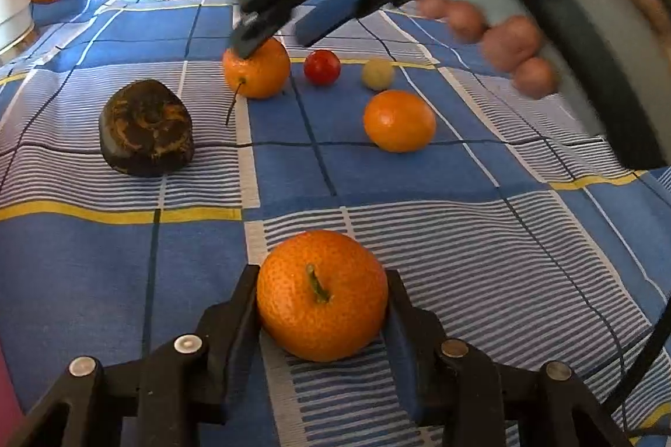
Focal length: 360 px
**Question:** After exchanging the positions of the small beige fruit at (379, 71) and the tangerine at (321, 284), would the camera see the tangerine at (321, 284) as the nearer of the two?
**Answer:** no

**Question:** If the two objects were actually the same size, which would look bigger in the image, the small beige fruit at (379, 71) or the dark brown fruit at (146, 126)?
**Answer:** the dark brown fruit

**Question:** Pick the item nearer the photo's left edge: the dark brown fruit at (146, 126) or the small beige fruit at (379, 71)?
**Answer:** the dark brown fruit

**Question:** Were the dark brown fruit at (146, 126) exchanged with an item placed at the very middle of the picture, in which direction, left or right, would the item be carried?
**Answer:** left

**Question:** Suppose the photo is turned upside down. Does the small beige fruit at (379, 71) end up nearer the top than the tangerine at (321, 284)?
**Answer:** no

